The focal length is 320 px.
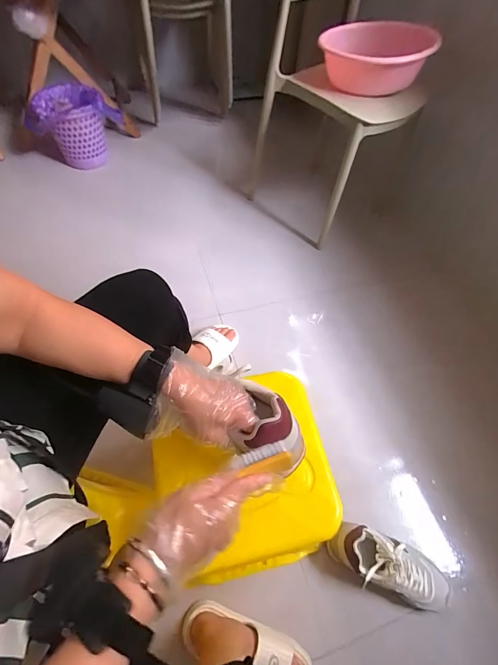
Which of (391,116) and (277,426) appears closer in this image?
(277,426)

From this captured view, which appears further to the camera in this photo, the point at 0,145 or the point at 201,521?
the point at 0,145

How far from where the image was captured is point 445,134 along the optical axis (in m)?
0.98

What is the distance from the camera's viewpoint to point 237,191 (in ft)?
4.26

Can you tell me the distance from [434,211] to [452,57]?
20.69 inches

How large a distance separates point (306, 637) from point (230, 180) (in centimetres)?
139.8

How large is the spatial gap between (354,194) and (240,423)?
4.005 ft

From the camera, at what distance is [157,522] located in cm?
29.2

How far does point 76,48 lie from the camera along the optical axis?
1.31 m

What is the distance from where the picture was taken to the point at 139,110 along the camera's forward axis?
1.47 meters

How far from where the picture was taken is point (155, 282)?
53.4cm

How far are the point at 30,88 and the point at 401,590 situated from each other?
176.9cm

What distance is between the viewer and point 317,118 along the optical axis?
0.94 m

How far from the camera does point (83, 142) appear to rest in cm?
119.0

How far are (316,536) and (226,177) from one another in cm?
127.7

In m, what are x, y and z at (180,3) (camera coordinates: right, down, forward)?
(-0.228, -1.084, 1.073)

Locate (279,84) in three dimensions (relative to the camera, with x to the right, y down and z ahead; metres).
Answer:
(0.088, -0.713, 0.936)

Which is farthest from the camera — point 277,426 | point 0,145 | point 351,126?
point 0,145

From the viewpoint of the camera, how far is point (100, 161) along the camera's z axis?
1.30 metres

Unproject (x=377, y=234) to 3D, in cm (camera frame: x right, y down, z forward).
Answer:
(56.0, -42.8, 141.3)

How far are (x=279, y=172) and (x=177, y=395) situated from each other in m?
1.16

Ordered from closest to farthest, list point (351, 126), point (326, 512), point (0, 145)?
point (326, 512), point (351, 126), point (0, 145)

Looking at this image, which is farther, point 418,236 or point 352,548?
point 418,236
